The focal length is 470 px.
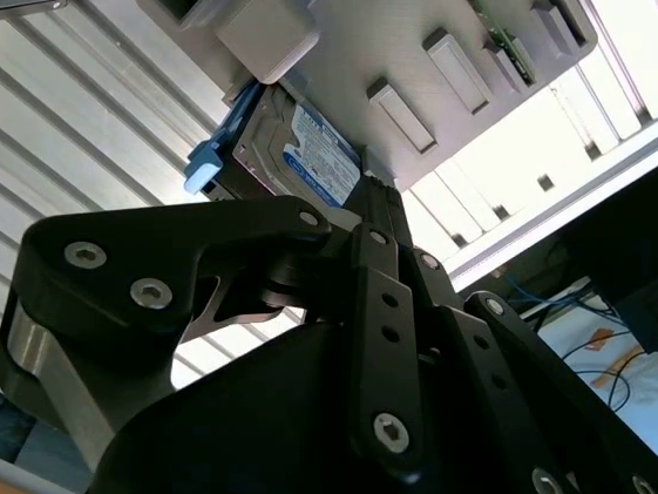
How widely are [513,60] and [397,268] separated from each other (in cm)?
22.3

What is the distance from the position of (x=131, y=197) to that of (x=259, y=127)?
0.637ft

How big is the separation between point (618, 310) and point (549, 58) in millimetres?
908

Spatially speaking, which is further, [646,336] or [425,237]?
[646,336]

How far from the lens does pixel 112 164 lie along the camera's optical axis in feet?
1.13

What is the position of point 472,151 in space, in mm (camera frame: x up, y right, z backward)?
(70, 106, -338)

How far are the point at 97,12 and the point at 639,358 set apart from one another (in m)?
1.65

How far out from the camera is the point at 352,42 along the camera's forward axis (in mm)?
290

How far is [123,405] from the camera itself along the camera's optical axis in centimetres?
7.0

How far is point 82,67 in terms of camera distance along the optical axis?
12.11 inches

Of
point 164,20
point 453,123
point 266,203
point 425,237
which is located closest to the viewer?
point 266,203

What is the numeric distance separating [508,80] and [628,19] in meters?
0.08

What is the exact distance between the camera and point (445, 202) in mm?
361

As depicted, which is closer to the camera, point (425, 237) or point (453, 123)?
point (453, 123)

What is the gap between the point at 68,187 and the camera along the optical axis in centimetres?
35.6

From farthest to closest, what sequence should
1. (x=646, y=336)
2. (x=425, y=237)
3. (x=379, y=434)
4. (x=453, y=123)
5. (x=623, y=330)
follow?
(x=623, y=330), (x=646, y=336), (x=425, y=237), (x=453, y=123), (x=379, y=434)

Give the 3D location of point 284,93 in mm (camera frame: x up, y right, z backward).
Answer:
(92, -26, -274)

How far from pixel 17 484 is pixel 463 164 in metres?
0.74

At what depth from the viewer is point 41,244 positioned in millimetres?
75

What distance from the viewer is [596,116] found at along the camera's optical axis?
322 millimetres

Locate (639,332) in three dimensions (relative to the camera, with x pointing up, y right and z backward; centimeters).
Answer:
(-19.5, 70.9, -103.7)

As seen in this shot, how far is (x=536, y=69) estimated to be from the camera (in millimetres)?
297

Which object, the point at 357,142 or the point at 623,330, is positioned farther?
the point at 623,330
